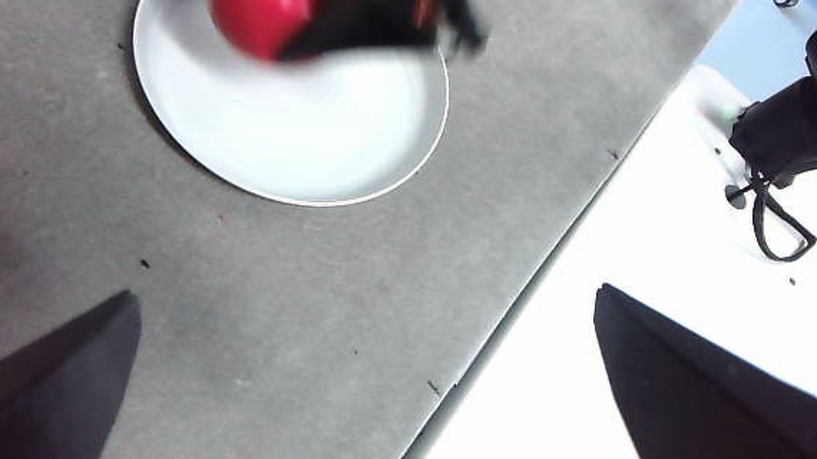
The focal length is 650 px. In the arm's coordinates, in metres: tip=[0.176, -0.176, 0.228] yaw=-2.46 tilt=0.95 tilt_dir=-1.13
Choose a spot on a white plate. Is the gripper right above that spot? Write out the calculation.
White plate: pixel (331, 129)
Spot straight below the gripper: (229, 448)
Offset right in the picture ~ 0.039 m
Offset up in the picture ~ 0.169 m
Picture right, in the arm's axes = (cos(yaw), sin(yaw)) = (cos(-2.46), sin(-2.46)) = (-0.777, -0.630)
Picture up, in the arm's axes = (-sin(yaw), cos(yaw)) = (0.630, -0.777)
Move = offset right * picture right + offset up * picture up = 0.039 * (-0.777, -0.630) + 0.169 * (0.630, -0.777) = (0.076, -0.156) m
Goal = tip + move = (0.176, -0.176) + (0.076, -0.156) = (0.252, -0.332) m
Distance to move = sqrt(0.076**2 + (-0.156)**2) = 0.174 m
Lined up (within 0.02 m)? 0.174 >= 0.02, so no
